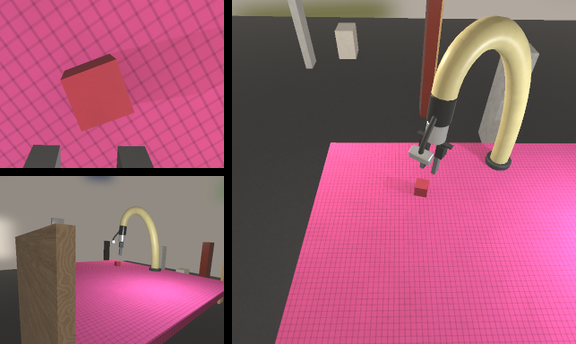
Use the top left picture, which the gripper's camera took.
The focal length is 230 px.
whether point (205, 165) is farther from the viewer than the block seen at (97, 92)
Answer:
yep
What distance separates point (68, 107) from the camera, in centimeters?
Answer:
~20.2cm
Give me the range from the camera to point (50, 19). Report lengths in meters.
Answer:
~0.185m
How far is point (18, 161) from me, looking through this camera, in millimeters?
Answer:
~207mm
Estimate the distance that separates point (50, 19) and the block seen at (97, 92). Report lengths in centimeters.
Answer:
~7.4cm
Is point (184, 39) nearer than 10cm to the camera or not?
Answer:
nope
